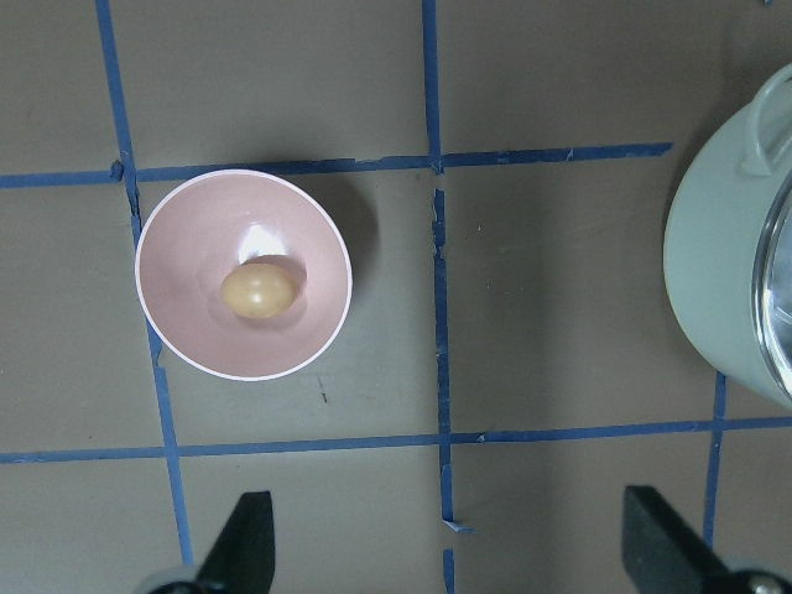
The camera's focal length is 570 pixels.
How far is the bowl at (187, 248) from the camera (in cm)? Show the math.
Real span ≈ 14.9 cm
Edge pixels: (243, 170), (243, 380)
Span in pixels = 380 - 170 = 210 px
Depth = focal length × real span / span in pixels = 570 × 14.9 / 210 = 40.4 cm
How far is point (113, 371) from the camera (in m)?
0.484
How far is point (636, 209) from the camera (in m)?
0.455
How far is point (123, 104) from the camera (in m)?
0.433
